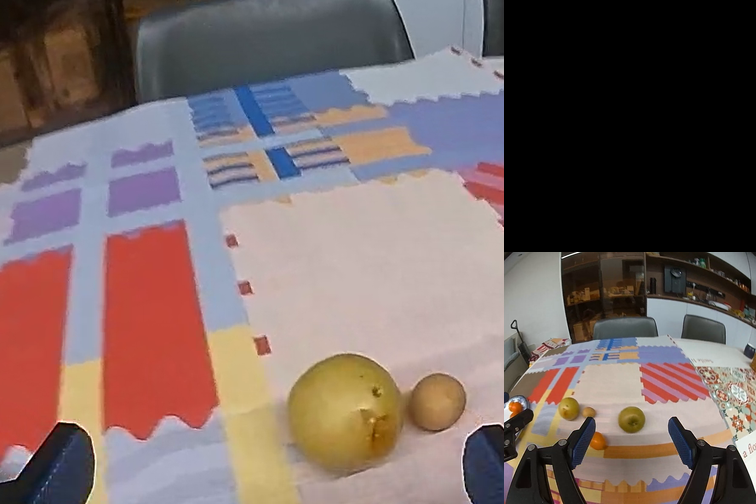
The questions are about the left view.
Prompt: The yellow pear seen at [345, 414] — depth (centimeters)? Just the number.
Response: 19.3

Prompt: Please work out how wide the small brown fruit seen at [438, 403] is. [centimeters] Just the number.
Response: 2.8

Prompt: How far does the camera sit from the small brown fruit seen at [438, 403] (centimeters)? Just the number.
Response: 21.7

